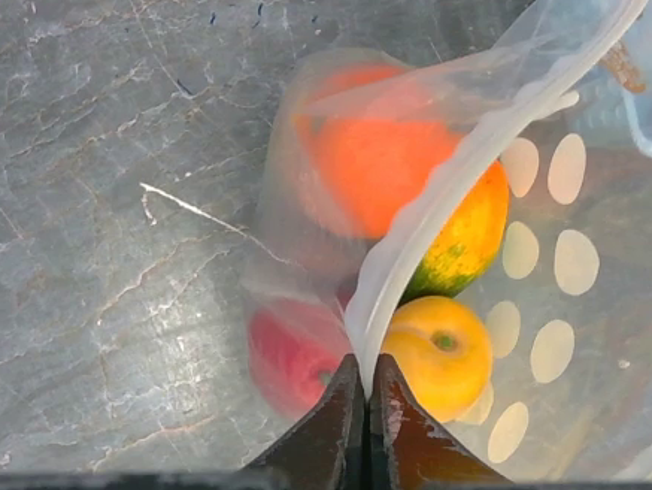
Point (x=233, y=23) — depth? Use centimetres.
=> approx. 35.2 cm
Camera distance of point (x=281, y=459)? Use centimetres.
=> approx. 8.1 cm
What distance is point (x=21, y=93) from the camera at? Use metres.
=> approx. 0.346 m
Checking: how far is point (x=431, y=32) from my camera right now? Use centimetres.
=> approx. 36.2 cm
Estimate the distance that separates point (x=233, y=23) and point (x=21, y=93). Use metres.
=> approx. 0.125 m
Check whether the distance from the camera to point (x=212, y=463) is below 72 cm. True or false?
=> true
